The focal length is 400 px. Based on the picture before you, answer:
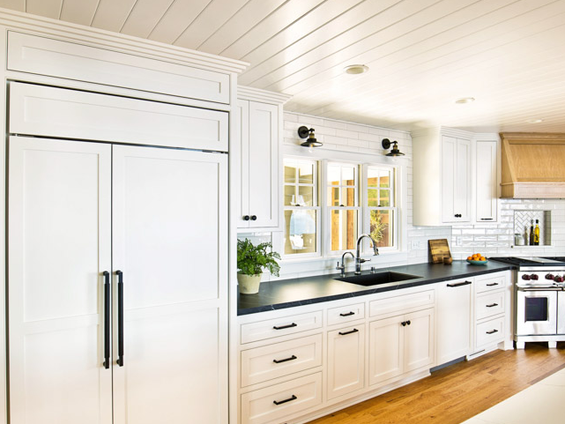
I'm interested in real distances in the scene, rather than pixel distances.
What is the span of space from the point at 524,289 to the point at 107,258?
4.27m

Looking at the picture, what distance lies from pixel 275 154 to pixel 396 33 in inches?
51.0

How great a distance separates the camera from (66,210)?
1.96 metres

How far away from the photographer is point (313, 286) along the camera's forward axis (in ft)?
10.7

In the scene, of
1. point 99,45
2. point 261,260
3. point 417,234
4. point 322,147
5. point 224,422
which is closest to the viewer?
point 99,45

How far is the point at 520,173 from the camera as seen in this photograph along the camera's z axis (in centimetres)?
463

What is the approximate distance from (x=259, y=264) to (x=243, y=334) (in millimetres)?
544

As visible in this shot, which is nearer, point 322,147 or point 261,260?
point 261,260

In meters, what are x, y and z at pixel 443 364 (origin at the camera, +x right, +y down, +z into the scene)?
(1.55, 1.47, 3.95)

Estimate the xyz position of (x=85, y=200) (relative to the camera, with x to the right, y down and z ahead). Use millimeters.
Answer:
(-985, -58, 1996)

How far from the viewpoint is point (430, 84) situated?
9.63 feet

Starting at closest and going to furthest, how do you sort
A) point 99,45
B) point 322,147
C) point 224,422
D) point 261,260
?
point 99,45, point 224,422, point 261,260, point 322,147

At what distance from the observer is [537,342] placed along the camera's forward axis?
183 inches

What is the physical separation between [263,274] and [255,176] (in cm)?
91

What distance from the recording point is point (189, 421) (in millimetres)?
2298

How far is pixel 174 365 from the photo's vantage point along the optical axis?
2240mm

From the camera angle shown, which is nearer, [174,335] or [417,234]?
[174,335]

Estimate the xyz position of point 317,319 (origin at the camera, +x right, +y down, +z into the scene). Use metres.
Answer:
(0.25, 0.76, 2.87)

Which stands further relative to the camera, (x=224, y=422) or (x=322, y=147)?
(x=322, y=147)

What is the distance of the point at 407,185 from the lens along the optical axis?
4.53 meters

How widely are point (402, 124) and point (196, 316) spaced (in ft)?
9.88

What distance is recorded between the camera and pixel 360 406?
10.4 ft

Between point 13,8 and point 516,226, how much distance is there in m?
5.46
